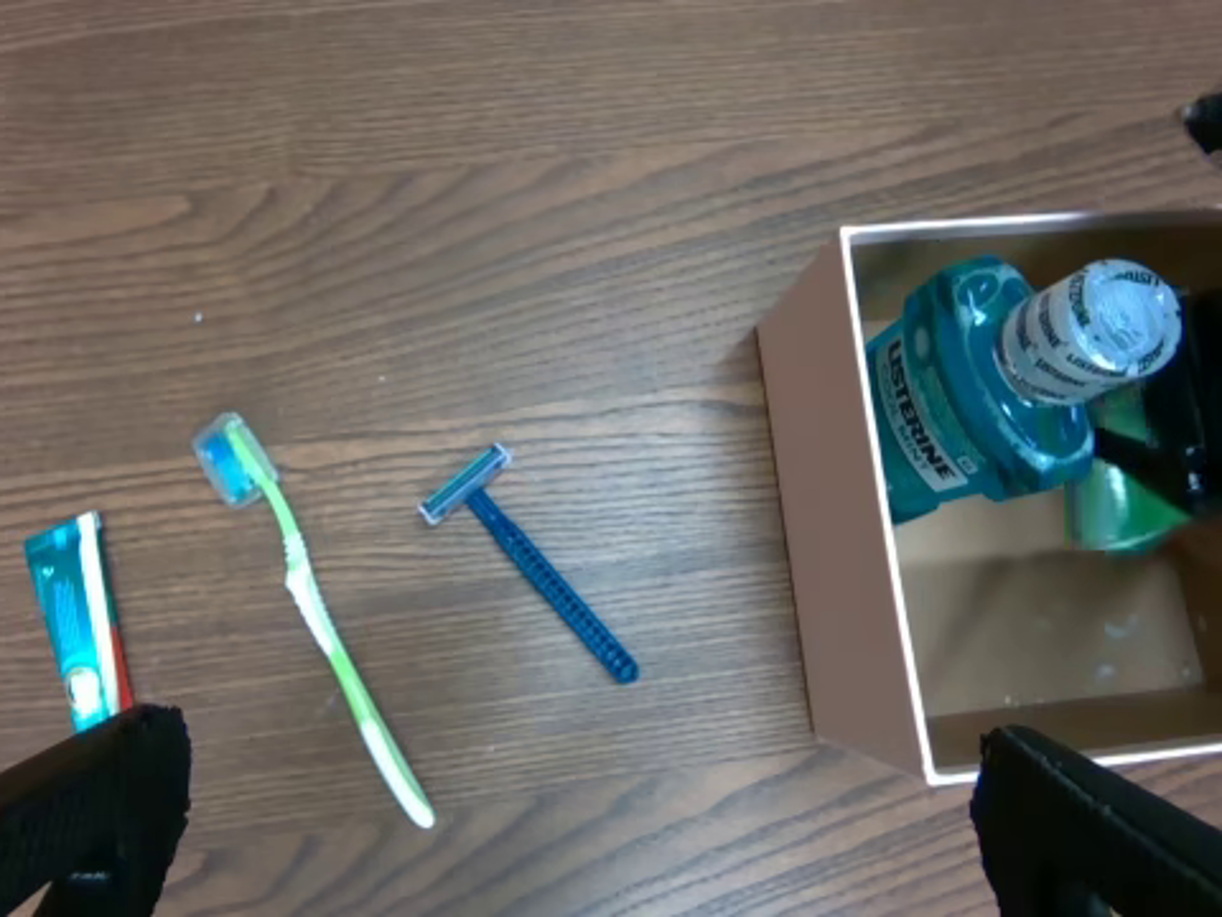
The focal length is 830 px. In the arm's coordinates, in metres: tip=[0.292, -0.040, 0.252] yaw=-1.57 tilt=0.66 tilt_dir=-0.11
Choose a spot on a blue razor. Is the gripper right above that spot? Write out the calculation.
Blue razor: at (464, 492)
Where the gripper would land: (525, 660)
Error right in the picture ≈ -0.027 m
Error up in the picture ≈ 0.068 m
Picture right, in the arm's axes = (cos(yaw), sin(yaw)) = (cos(-1.57), sin(-1.57)) = (0.001, -1.000)
Picture up, in the arm's axes = (-sin(yaw), cos(yaw)) = (1.000, 0.001)
Move = error right × picture right + error up × picture up = -0.027 × (0.001, -1.000) + 0.068 × (1.000, 0.001) = (0.068, 0.027) m
Target = tip + move = (0.292, -0.040) + (0.068, 0.027) = (0.360, -0.013) m
Distance to move = √(0.068² + 0.027²) = 0.073 m
Lined up (within 0.02 m)? 0.073 ≥ 0.02, so no
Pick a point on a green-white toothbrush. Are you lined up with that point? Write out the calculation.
Green-white toothbrush: at (232, 457)
Where the gripper would land: (525, 660)
Error right in the picture ≈ -0.125 m
Error up in the picture ≈ 0.082 m
Picture right, in the arm's axes = (cos(yaw), sin(yaw)) = (cos(-1.57), sin(-1.57)) = (0.001, -1.000)
Picture up, in the arm's axes = (-sin(yaw), cos(yaw)) = (1.000, 0.001)
Move = error right × picture right + error up × picture up = -0.125 × (0.001, -1.000) + 0.082 × (1.000, 0.001) = (0.082, 0.125) m
Target = tip + move = (0.292, -0.040) + (0.082, 0.125) = (0.374, 0.085) m
Distance to move = √(0.082² + 0.125²) = 0.149 m
Lined up (within 0.02 m)? 0.149 ≥ 0.02, so no
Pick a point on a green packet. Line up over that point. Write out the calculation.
Green packet: at (62, 551)
Where the gripper would land: (525, 660)
Error right in the picture ≈ -0.191 m
Error up in the picture ≈ 0.042 m
Picture right, in the arm's axes = (cos(yaw), sin(yaw)) = (cos(-1.57), sin(-1.57)) = (0.001, -1.000)
Picture up, in the arm's axes = (-sin(yaw), cos(yaw)) = (1.000, 0.001)
Move = error right × picture right + error up × picture up = -0.191 × (0.001, -1.000) + 0.042 × (1.000, 0.001) = (0.042, 0.191) m
Target = tip + move = (0.292, -0.040) + (0.042, 0.191) = (0.334, 0.151) m
Distance to move = √(0.042² + 0.191²) = 0.196 m
Lined up already (within 0.02 m)? 0.196 ≥ 0.02, so no
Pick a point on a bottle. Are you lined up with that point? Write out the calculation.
Bottle: at (996, 355)
Where the gripper would land: (525, 660)
Error right in the picture ≈ 0.133 m
Error up in the picture ≈ 0.093 m
Picture right, in the arm's axes = (cos(yaw), sin(yaw)) = (cos(-1.57), sin(-1.57)) = (0.001, -1.000)
Picture up, in the arm's axes = (-sin(yaw), cos(yaw)) = (1.000, 0.001)
Move = error right × picture right + error up × picture up = 0.133 × (0.001, -1.000) + 0.093 × (1.000, 0.001) = (0.093, -0.133) m
Target = tip + move = (0.292, -0.040) + (0.093, -0.133) = (0.385, -0.173) m
Distance to move = √(0.093² + (-0.133)²) = 0.162 m
Lined up (within 0.02 m)? 0.162 ≥ 0.02, so no
